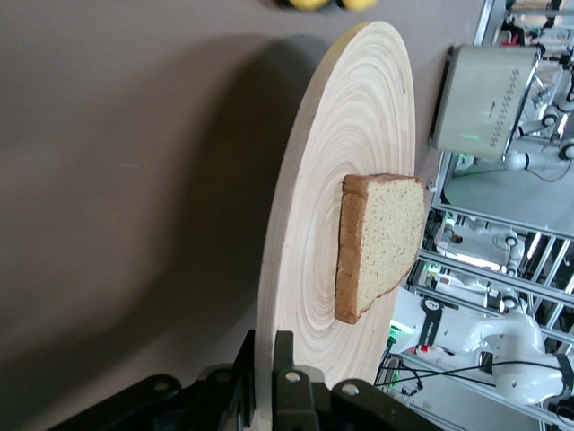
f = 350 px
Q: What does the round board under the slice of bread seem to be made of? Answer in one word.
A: Wood
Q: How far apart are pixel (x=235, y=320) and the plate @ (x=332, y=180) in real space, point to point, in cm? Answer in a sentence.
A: Measured point to point, pixel (x=235, y=320) and the plate @ (x=332, y=180) are 11.5 centimetres apart.
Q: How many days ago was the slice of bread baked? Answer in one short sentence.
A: I can't tell from the photo when the bread was baked.
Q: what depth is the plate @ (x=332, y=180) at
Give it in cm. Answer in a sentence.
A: The distance between the lens and the plate @ (x=332, y=180) is 23.5 centimetres.
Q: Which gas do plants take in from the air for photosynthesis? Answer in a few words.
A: Carbon dioxide
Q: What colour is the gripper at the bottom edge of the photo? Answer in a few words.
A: Black
